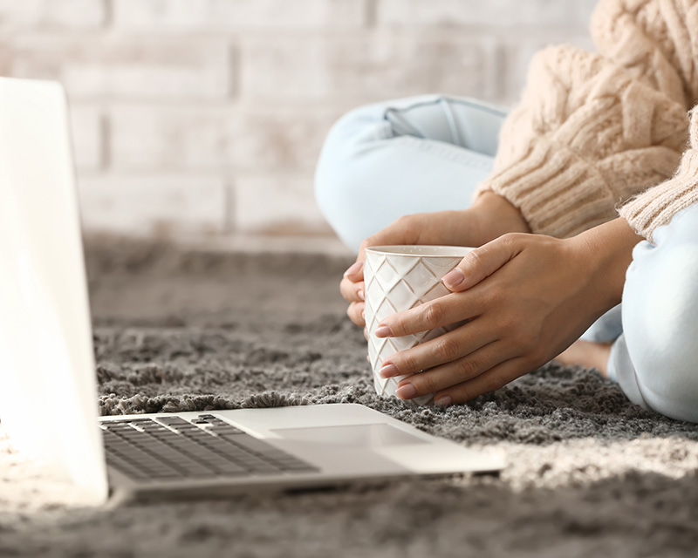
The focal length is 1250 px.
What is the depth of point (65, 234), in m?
0.69
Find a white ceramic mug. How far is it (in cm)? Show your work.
Position in the image: (400, 295)
Endpoints: (378, 392), (418, 246)
Size in the image = sqrt((418 - 378)^2 + (392 - 246)^2) = 151 px
Actual size: about 10.9 cm
Distance from the camera = focal length * actual size / size in the image = 1250 * 10.9 / 151 = 90.2 cm
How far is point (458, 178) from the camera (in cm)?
124.7
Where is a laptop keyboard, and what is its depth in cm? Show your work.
Position in the image: (192, 451)
Endpoints: (105, 442), (318, 470)
Size in the image = sqrt((318 - 105)^2 + (470 - 442)^2) = 215 px
Actual size: about 13.4 cm
Distance from the camera = focal length * actual size / size in the image = 1250 * 13.4 / 215 = 77.9 cm
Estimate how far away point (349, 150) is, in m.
1.33
